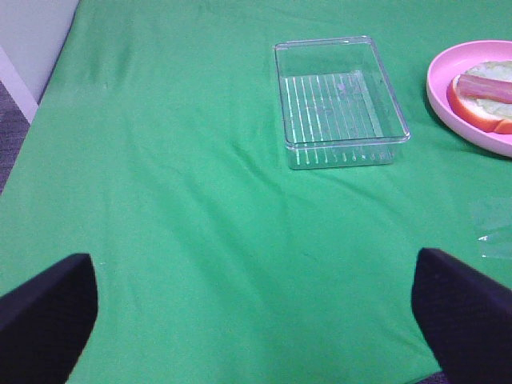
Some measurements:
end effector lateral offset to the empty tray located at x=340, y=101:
Right 12.1 cm
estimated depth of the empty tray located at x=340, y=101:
52.8 cm
